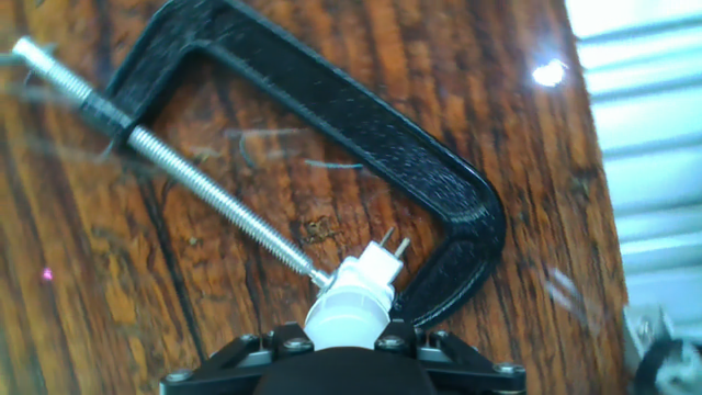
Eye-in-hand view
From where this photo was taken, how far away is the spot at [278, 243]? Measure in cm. 34.4 cm
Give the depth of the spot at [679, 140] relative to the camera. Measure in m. 0.343 m
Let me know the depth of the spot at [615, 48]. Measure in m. 0.343 m
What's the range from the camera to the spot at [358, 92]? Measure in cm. 34.6 cm
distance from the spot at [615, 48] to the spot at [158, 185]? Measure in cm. 34.1 cm
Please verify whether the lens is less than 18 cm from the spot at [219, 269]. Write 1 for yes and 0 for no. 0
